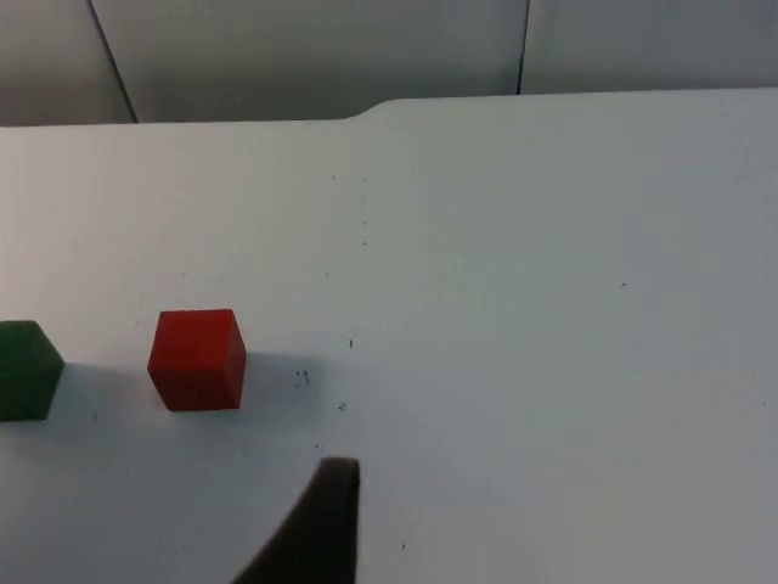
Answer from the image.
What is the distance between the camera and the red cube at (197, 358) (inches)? 18.9 in.
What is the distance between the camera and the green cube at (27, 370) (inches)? 19.3 in.
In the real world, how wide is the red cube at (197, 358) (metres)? 0.066 m.
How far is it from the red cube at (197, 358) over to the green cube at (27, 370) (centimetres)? 11.4 cm.
